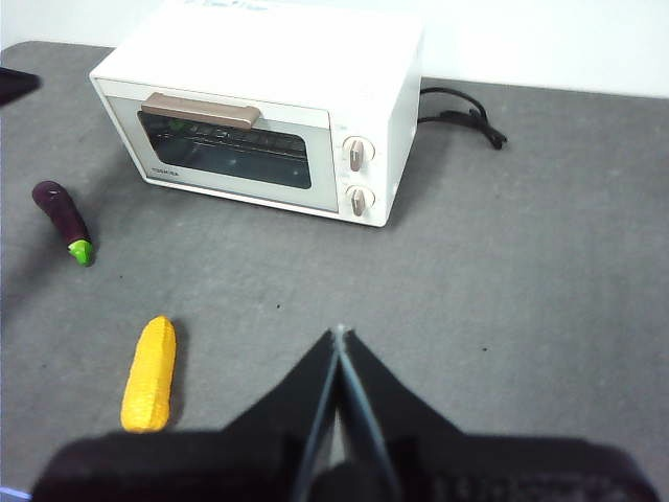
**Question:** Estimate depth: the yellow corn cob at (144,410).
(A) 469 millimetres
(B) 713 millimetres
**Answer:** A

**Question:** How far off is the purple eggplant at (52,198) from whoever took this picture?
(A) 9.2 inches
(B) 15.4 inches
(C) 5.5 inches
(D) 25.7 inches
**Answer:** D

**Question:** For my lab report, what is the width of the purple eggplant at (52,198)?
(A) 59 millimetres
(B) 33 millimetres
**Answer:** B

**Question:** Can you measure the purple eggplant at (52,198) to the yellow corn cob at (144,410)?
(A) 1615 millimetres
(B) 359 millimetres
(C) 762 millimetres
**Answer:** B

